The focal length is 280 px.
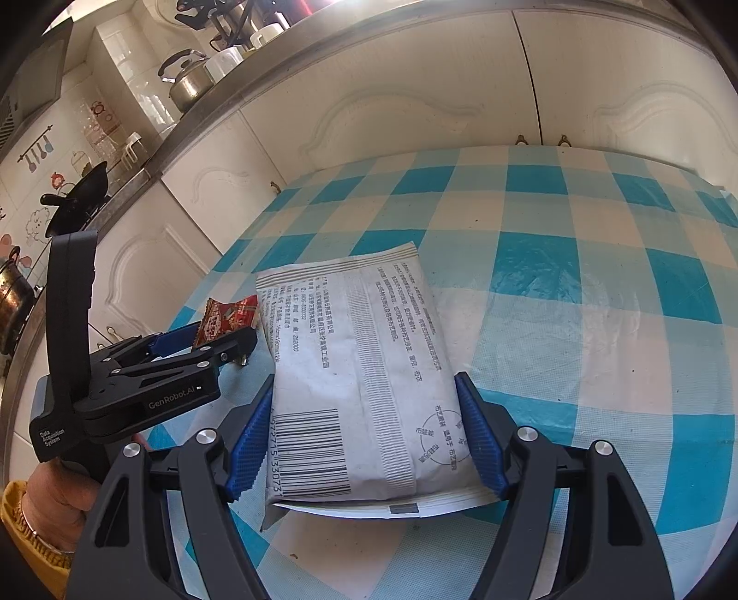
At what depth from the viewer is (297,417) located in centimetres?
10.3

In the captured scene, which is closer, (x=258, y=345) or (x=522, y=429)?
(x=522, y=429)

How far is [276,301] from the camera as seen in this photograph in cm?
14.8

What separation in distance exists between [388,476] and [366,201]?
247 millimetres

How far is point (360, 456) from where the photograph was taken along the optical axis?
0.298 ft

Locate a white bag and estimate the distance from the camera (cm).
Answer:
(365, 369), 11.7 cm

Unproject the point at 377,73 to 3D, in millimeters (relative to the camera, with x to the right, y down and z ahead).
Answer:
(8, -266, 246)

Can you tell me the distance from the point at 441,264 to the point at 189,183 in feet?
2.150

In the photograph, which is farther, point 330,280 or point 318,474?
point 330,280

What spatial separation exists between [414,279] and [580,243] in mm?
114

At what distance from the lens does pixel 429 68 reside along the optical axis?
0.728 ft

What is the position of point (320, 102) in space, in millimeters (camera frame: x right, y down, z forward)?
(-66, -266, 300)

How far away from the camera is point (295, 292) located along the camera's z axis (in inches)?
6.01

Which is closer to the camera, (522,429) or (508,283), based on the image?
(522,429)

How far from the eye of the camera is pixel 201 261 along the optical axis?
2.364ft

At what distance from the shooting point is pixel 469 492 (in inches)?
3.31

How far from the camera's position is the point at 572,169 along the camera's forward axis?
19.3 cm

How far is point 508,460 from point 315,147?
0.427 m
